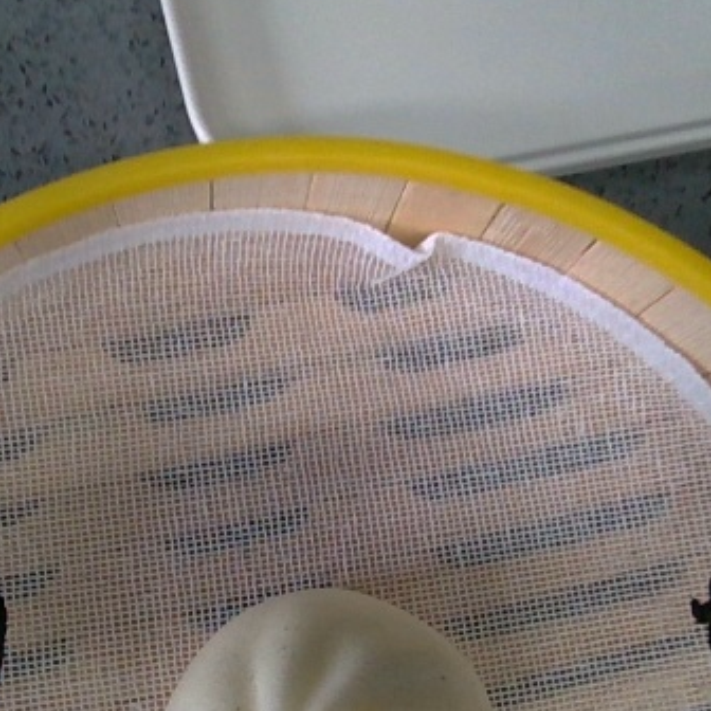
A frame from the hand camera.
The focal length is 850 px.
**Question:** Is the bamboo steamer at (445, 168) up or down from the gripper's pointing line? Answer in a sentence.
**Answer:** For pointing at the bamboo steamer at (445, 168), the required vertical shift in gripper coordinates is up.

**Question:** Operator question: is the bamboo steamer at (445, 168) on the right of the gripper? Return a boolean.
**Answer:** True

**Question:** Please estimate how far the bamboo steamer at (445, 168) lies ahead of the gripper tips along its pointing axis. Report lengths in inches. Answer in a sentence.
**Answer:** The approach-axis offset between the TCP and the bamboo steamer at (445, 168) is 2.7 in.

